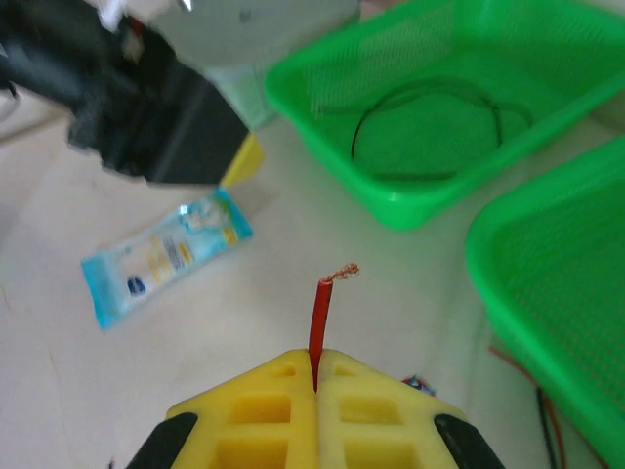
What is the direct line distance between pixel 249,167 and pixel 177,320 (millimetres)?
Roughly 216 millimetres.
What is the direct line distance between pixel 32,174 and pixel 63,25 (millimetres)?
Roughly 439 millimetres.
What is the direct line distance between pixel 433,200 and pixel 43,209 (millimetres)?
Roughly 468 millimetres.
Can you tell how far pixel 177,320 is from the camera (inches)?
Estimated at 14.5 inches.
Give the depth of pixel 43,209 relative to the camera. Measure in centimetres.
About 47.9 centimetres.
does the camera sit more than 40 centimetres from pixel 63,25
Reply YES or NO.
NO
